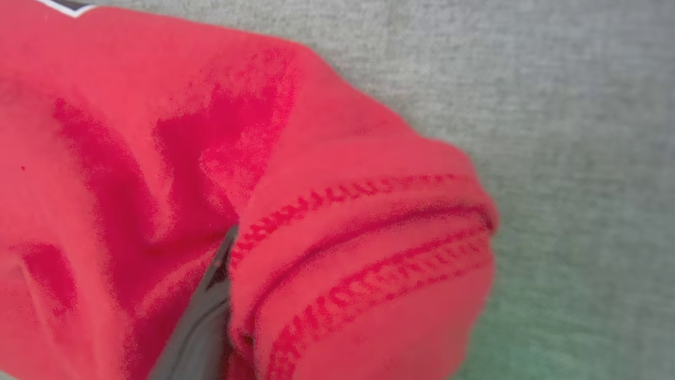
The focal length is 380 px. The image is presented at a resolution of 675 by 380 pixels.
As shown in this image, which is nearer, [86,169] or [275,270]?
[275,270]

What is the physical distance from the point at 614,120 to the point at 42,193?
155 millimetres

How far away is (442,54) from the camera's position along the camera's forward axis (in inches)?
3.85

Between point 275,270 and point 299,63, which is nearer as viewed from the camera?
point 275,270

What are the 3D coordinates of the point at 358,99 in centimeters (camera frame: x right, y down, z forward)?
(0.5, -2.2, 9.6)

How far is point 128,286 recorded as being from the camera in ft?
0.332

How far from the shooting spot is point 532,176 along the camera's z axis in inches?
3.59

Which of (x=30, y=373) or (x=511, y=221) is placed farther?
(x=30, y=373)

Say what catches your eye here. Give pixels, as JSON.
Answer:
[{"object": "bunched hem", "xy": [374, 247]}]

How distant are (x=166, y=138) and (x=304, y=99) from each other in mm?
41

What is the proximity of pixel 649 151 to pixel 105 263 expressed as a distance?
13.6 cm

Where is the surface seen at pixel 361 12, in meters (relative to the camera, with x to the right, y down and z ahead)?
(0.006, -0.046, 0.103)

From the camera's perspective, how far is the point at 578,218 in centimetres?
8.9

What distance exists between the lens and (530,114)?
0.304 ft

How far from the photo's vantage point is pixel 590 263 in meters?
0.088

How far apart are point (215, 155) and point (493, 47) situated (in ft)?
0.242

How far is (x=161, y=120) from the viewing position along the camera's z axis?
0.102 meters

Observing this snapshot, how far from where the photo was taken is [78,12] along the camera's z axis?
118mm
